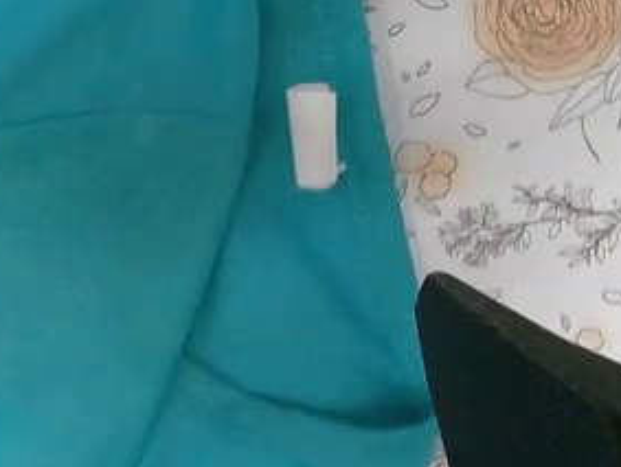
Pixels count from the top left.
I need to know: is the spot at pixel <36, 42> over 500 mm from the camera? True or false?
false
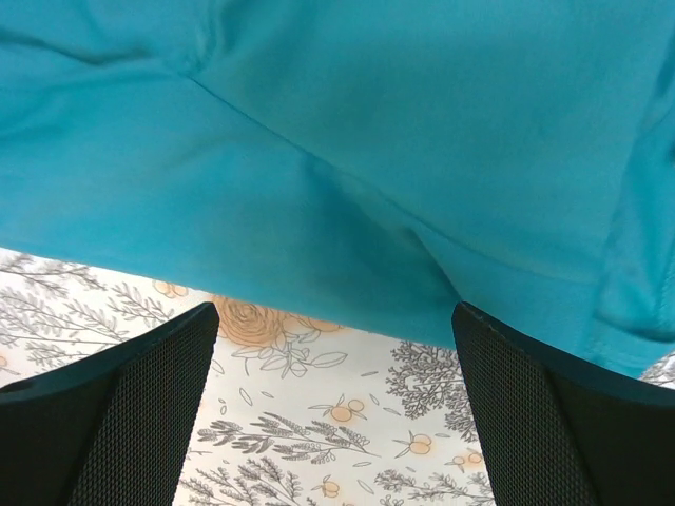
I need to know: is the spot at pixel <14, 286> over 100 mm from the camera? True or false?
true
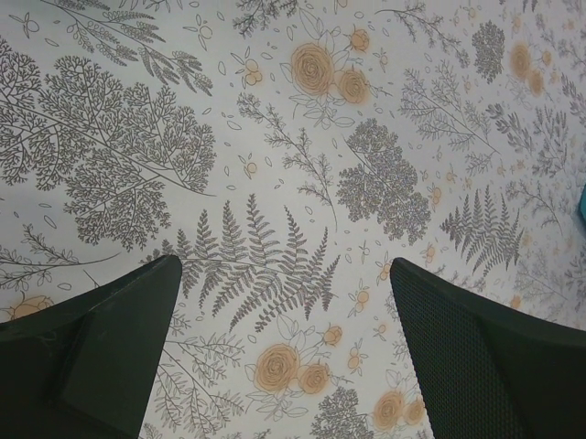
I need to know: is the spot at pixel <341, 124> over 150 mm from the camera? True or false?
true
